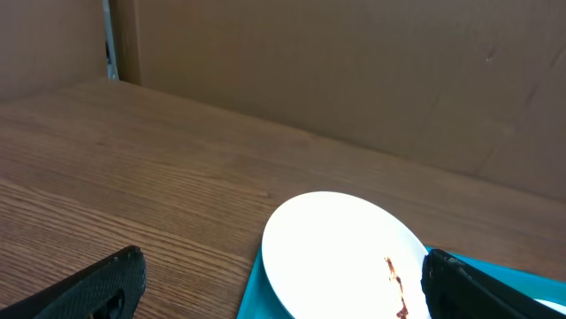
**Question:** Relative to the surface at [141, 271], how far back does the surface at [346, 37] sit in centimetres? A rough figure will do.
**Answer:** The surface at [346, 37] sits 43 cm further back.

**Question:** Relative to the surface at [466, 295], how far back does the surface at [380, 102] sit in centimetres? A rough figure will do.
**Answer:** The surface at [380, 102] sits 49 cm further back.

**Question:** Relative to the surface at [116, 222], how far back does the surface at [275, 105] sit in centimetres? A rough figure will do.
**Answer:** The surface at [275, 105] sits 32 cm further back.

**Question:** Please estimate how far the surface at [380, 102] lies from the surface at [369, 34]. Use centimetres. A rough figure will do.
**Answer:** 13 cm or so.

